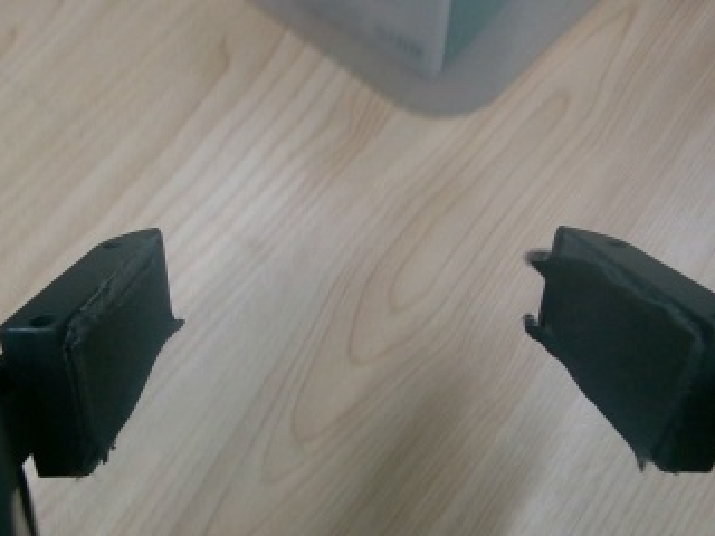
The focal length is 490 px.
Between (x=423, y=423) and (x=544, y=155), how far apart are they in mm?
99

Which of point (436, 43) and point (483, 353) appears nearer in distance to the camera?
point (483, 353)

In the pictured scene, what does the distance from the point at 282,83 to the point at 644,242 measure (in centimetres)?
13.9

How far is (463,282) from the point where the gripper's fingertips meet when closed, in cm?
6.3

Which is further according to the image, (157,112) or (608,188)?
(157,112)

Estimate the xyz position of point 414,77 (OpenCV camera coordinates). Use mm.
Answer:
(21, -72, 185)

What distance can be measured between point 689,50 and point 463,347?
5.35 inches

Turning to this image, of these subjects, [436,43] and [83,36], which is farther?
[83,36]

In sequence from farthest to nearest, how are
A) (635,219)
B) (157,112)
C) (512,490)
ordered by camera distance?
(157,112)
(635,219)
(512,490)

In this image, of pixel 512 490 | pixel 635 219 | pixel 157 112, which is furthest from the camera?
pixel 157 112

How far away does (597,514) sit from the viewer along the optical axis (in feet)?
0.443

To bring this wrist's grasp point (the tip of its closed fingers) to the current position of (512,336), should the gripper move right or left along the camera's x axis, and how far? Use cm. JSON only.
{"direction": "right", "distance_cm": 5.0}

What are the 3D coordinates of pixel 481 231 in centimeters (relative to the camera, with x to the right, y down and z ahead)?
(4.0, -1.2, 16.3)

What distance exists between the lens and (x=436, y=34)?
171 mm

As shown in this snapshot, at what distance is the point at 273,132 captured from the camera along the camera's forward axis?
0.595 feet

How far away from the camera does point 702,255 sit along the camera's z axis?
155 millimetres

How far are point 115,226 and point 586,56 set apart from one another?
18.4 cm

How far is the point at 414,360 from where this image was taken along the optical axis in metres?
0.151

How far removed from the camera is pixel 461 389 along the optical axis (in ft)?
0.484

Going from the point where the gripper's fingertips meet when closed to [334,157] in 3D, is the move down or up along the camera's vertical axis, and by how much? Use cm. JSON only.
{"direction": "up", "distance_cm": 3.6}

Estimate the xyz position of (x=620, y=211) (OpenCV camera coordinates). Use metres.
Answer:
(0.084, -0.018, 0.162)

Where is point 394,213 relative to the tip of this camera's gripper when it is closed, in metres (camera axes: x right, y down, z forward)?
(0.015, -0.014, 0.060)

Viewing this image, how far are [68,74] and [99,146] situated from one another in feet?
0.144

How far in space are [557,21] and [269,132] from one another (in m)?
0.117

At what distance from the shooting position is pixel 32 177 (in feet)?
0.606

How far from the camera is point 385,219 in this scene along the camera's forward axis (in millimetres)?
167

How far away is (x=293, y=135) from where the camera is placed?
7.11 inches
